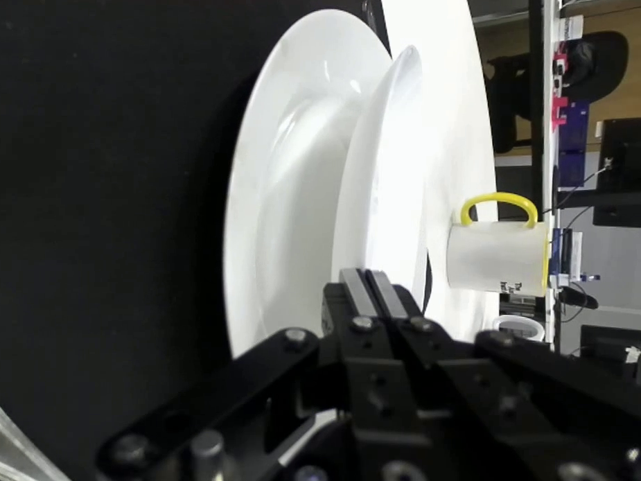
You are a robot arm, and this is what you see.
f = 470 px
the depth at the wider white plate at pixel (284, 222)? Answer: 0.230 meters
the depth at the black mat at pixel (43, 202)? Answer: 0.125 meters
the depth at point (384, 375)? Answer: 0.099 meters
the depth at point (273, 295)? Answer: 0.221 meters
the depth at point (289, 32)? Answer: 0.193 meters
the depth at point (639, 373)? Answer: 3.071 meters
